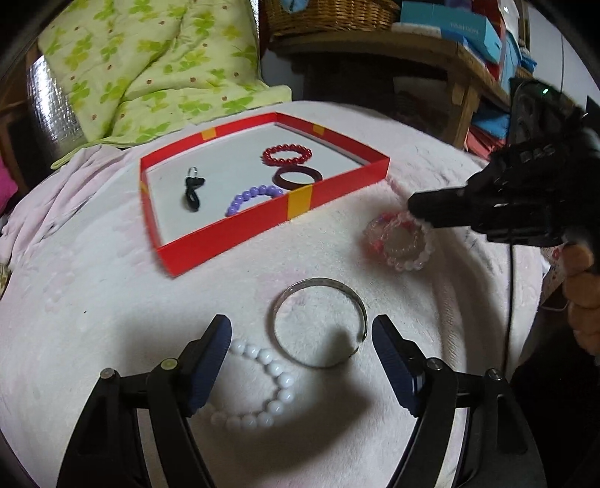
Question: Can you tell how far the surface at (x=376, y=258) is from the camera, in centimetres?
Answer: Roughly 17.8 centimetres.

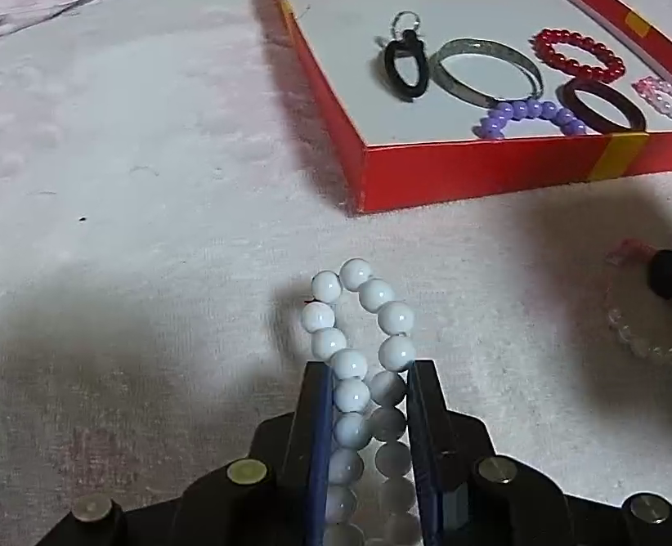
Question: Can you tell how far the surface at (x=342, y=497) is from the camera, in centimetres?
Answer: Roughly 11.5 centimetres.

